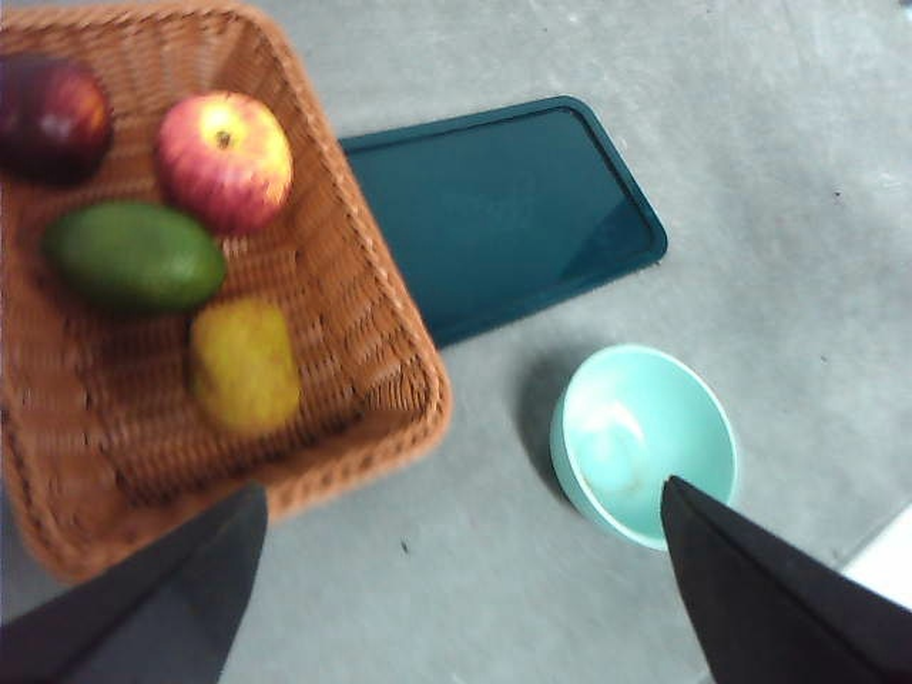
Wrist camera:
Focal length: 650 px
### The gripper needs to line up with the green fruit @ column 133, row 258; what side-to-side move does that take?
Left: 162 mm

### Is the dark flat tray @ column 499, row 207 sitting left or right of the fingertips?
Right

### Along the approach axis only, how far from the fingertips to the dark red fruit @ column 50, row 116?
236 mm

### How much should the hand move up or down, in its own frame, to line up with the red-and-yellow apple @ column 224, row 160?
Up: 42 mm

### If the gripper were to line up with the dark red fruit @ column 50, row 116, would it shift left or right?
Left

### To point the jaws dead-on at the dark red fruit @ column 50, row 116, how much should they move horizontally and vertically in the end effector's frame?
Left: 208 mm, up: 64 mm

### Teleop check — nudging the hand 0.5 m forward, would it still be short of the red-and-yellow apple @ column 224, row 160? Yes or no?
No

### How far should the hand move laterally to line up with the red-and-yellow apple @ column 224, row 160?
Left: 126 mm

